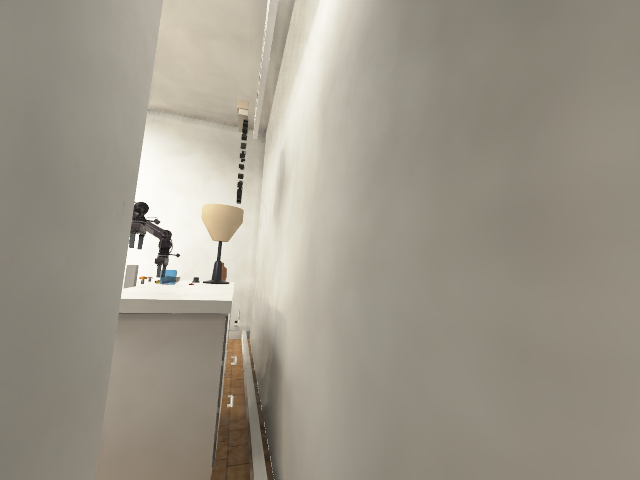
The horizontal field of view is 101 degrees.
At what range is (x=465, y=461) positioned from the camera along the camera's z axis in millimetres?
262

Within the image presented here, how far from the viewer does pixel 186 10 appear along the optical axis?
6.675 ft

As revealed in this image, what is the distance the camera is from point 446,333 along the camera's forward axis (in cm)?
29.9

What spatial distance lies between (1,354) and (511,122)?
2.063 feet

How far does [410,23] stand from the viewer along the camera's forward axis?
16.76 inches

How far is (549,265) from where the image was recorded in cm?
20.6

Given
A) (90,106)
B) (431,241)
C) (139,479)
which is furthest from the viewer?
(139,479)

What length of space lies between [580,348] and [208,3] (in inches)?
108.73

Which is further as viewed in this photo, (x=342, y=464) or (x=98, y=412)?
(x=98, y=412)

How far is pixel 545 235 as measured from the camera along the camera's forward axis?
211 millimetres

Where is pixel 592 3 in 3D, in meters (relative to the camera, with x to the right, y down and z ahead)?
(0.201, -0.174, 0.194)

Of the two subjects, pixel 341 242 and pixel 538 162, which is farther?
pixel 341 242

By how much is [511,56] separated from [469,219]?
158 millimetres

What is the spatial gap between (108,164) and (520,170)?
0.685 meters

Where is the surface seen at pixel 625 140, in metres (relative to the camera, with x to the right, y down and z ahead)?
(0.198, -0.064, 0.171)

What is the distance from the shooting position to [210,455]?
3.356ft

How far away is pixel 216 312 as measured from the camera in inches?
40.73

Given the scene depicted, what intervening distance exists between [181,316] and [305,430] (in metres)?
0.626

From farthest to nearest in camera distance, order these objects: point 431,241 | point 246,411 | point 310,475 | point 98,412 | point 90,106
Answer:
1. point 246,411
2. point 310,475
3. point 98,412
4. point 90,106
5. point 431,241

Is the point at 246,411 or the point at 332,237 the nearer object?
the point at 332,237

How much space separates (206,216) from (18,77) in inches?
70.45

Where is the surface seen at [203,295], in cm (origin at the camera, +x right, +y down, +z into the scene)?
(-52.5, 25.0, 118.8)

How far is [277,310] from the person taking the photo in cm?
145.3
